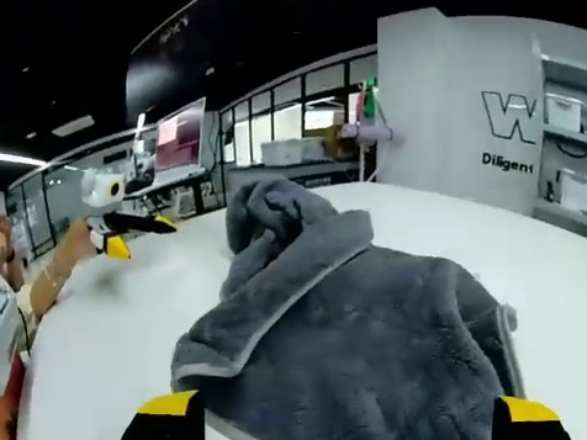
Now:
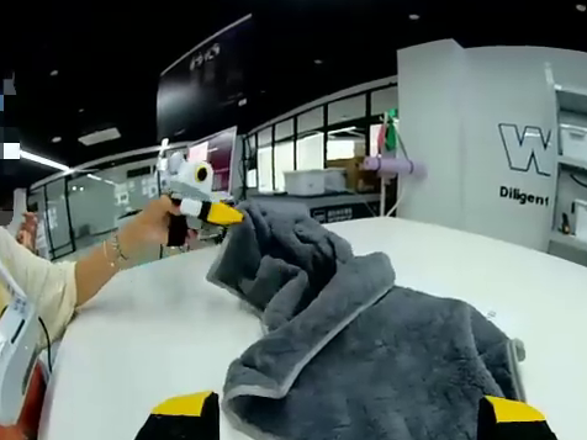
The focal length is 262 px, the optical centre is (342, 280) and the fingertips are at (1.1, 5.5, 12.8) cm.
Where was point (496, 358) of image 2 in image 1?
[484, 326]
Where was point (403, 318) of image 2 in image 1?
[378, 280]
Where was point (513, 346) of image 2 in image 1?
[504, 314]
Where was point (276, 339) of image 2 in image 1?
[230, 308]
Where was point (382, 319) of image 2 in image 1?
[353, 282]
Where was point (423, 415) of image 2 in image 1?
[400, 395]
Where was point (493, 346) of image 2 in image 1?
[481, 313]
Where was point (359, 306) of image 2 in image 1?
[325, 267]
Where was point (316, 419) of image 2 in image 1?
[274, 401]
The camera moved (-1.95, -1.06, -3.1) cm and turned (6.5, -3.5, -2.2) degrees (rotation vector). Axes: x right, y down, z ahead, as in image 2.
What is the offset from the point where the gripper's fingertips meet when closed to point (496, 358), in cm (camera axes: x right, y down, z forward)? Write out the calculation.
Same point in image 1: (484, 326)
Lens distortion: too large to triangulate
Estimated depth ≈ 21.1 cm
Right of the camera ≈ 14.7 cm
Down from the camera ≈ 7.4 cm
Offset = (right, down, depth) − fingertips = (14.7, 7.4, 21.1) − (1.1, 5.5, 12.8) = (13.6, 1.9, 8.3) cm
Would the fingertips close on that exact spot? no
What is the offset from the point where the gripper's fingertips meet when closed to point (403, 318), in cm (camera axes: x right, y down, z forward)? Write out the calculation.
Same point in image 1: (378, 280)
Lens distortion: too large to triangulate
Estimated depth ≈ 27.5 cm
Right of the camera ≈ 6.6 cm
Down from the camera ≈ 4.1 cm
Offset = (right, down, depth) − fingertips = (6.6, 4.1, 27.5) − (1.1, 5.5, 12.8) = (5.5, -1.4, 14.7) cm
Would the fingertips close on that exact spot? no
